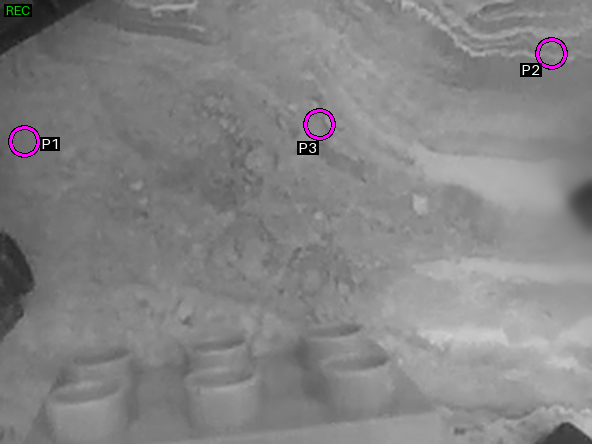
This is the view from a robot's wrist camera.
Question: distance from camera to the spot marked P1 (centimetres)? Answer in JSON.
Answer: {"result_cm": 11.8}

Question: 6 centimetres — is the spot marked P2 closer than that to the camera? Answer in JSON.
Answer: {"result": false}

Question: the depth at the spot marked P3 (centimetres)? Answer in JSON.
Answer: {"result_cm": 12.3}

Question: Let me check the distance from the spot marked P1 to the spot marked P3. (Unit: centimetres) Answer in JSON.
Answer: {"result_cm": 4.2}

